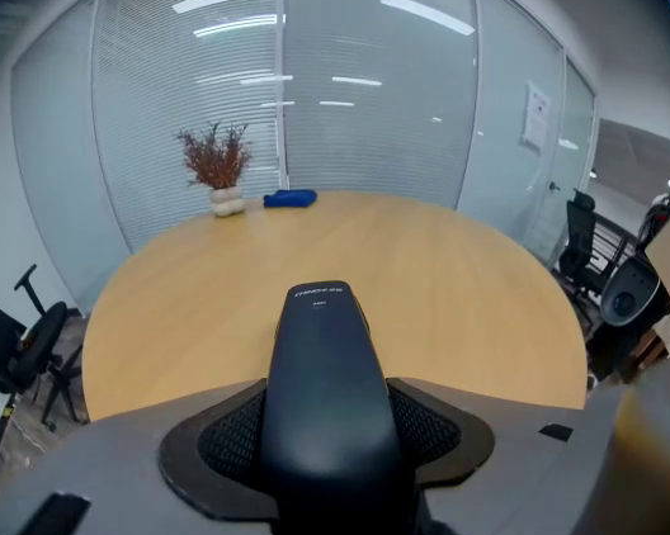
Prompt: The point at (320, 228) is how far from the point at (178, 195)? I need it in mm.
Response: About 920 millimeters, straight-line.

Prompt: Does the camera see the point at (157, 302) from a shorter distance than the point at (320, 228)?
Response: yep

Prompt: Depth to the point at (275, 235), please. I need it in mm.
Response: The depth is 371 millimeters.

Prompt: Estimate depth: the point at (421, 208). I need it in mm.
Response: Approximately 633 millimeters.

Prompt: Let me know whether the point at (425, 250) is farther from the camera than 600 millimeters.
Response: nope

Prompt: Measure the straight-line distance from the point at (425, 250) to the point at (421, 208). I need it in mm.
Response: ~373 millimeters

